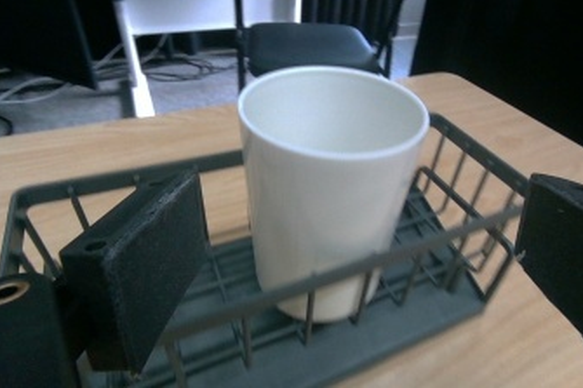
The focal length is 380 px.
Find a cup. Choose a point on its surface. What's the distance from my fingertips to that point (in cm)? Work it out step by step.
Where the fingertips would meet: at (357, 204), depth ≈ 11.4 cm
Cup: at (331, 187), depth ≈ 12.5 cm
Forward = object depth - fingertip depth = 12.5 - 11.4 = 1.1 cm
Right of the fingertips ≈ -0.8 cm
Down from the fingertips ≈ -0.5 cm
Straight-line distance = √(forward² + right² + down²) = √(1.1² + (-0.8)² + (-0.5)²) = 1.4 cm
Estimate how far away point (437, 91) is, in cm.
51.1
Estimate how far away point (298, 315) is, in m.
0.182
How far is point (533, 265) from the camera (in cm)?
9.1
